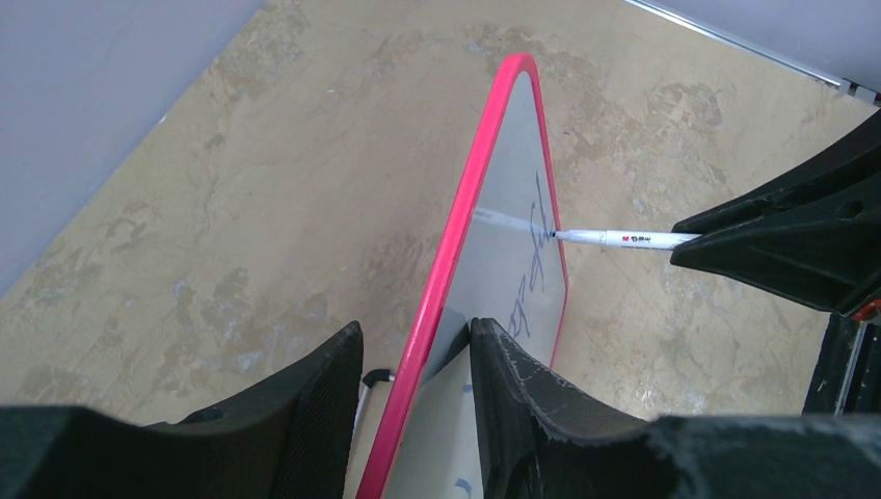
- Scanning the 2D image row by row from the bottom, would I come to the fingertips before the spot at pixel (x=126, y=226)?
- yes
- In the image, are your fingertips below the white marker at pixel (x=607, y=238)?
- yes
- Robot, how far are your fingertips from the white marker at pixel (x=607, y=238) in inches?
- 6.0 inches
